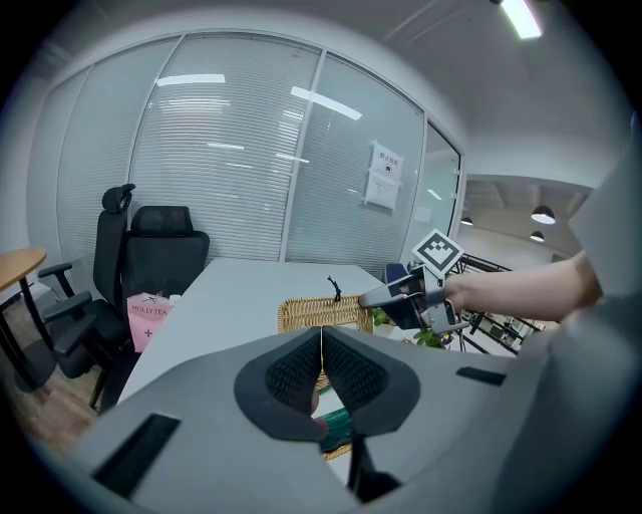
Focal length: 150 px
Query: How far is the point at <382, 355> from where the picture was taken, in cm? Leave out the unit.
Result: 6.4
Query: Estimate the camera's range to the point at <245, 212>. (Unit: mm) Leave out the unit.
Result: 809
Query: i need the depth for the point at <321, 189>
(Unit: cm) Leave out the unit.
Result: 93.1
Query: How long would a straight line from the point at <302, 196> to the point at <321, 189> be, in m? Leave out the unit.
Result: 0.135
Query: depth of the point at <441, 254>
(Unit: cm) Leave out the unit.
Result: 20.5
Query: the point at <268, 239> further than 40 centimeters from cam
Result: Yes.
